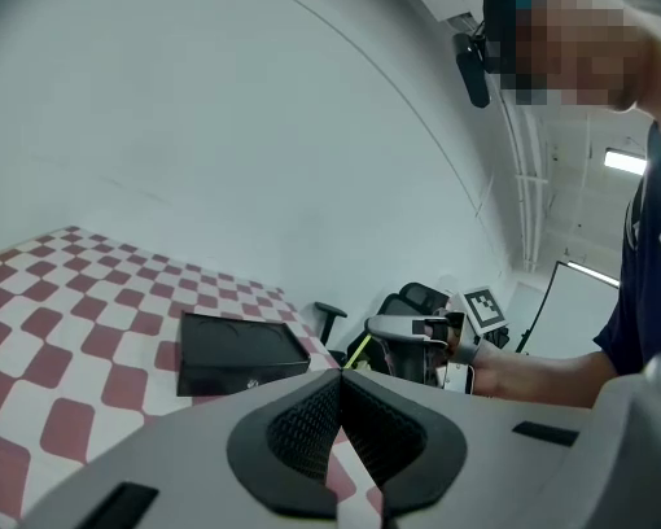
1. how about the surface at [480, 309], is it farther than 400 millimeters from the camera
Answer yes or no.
No
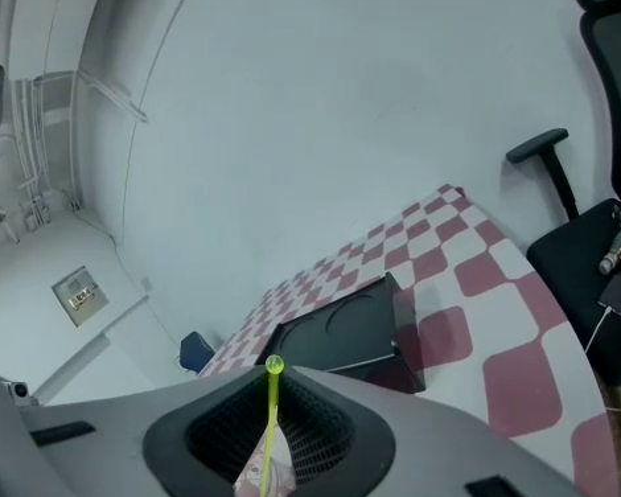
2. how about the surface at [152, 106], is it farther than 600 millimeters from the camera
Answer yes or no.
Yes
